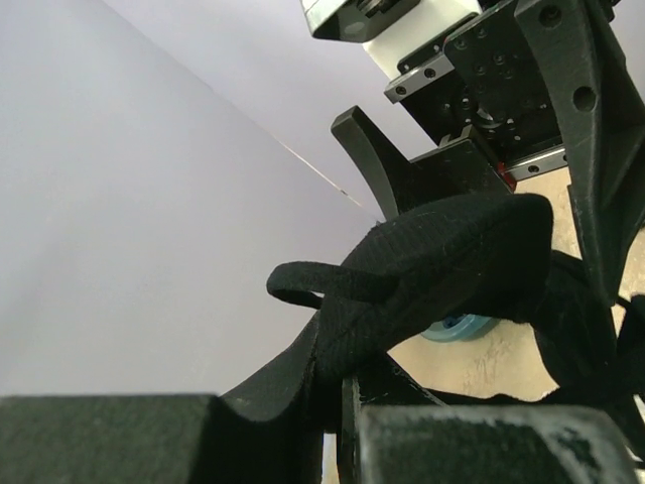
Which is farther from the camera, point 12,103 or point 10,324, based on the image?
point 12,103

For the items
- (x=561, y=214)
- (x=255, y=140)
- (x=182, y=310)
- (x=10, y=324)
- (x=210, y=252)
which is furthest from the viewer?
(x=255, y=140)

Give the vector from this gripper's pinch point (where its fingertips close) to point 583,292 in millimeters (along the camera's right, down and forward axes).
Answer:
(106, -4, 28)

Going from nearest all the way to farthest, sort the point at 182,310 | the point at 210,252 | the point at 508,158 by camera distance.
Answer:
the point at 508,158 → the point at 182,310 → the point at 210,252

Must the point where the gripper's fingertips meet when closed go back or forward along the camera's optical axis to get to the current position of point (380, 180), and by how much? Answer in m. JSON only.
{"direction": "forward", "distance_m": 0.093}

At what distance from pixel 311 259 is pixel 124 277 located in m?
0.39

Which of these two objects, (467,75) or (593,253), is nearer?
(593,253)

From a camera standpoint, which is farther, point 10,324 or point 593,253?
point 10,324

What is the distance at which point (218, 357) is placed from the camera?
79.8cm

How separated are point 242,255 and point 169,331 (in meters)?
0.20

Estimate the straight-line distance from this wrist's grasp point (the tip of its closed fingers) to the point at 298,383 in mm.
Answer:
62

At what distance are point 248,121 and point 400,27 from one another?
0.83 m

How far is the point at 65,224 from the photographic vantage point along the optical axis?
71.6 centimetres

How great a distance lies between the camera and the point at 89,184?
2.476 ft

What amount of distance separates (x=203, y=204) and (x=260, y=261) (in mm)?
160

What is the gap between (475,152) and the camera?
0.23 meters

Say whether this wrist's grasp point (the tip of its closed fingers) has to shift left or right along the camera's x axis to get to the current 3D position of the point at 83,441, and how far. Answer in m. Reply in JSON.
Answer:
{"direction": "left", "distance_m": 0.025}

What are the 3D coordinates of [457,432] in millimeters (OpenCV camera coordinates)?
(10, 14, 32)

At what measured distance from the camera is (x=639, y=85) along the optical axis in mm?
680

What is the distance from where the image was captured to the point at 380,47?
0.22 m

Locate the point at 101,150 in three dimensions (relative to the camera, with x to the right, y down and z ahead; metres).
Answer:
(-0.378, -0.157, 0.782)

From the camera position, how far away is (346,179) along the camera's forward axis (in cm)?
108.1

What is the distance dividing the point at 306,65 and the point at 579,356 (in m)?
0.77

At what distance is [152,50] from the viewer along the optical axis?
2.941 feet

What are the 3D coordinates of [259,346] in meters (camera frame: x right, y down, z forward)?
(-0.120, 0.202, 0.850)

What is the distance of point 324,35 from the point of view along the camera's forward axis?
0.20m

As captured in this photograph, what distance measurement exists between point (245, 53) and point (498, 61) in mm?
759
